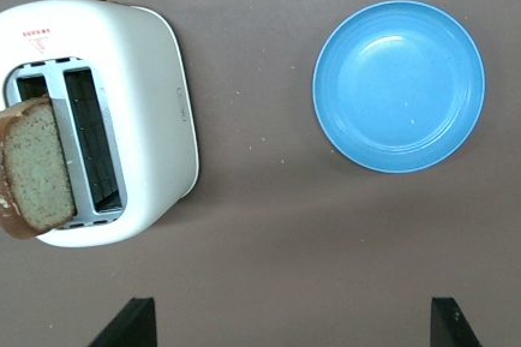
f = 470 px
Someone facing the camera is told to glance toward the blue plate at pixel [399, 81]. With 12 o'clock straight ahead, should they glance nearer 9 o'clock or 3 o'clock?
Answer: 9 o'clock
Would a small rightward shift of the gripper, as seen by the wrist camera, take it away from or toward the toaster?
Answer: away from
